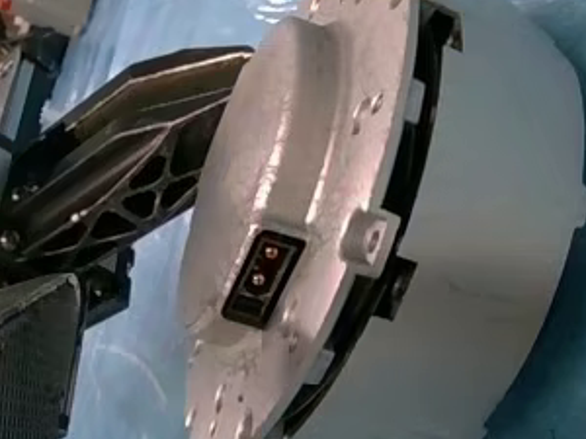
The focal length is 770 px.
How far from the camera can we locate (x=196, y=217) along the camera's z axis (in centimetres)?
13.2

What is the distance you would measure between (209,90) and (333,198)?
68 mm

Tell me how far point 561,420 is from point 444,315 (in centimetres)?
2.8

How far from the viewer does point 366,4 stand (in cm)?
11.1

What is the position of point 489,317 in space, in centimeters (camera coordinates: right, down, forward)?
(2.4, 1.2, 9.8)

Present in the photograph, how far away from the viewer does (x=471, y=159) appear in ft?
0.314

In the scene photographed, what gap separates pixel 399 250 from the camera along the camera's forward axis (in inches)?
3.68

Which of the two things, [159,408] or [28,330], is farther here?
[159,408]

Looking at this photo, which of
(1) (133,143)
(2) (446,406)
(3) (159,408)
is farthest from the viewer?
(3) (159,408)

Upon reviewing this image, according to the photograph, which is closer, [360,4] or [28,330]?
[28,330]

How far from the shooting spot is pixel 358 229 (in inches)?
3.62

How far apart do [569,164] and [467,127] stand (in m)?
0.016

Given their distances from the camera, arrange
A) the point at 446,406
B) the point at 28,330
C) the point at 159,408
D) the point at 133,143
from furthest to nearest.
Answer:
the point at 159,408 > the point at 133,143 > the point at 446,406 > the point at 28,330

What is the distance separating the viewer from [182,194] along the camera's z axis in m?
0.167

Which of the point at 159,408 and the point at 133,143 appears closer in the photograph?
the point at 133,143

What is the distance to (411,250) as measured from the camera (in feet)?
0.308

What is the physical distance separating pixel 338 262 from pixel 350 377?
0.052ft

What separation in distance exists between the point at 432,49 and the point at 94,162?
0.090 metres

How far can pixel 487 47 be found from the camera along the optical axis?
0.101m

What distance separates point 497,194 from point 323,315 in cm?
2.6

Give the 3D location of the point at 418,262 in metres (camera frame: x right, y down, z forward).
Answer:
(0.015, 0.005, 0.095)

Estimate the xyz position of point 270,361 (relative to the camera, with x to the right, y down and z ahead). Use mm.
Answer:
(-3, 19, 104)

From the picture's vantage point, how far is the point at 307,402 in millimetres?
102
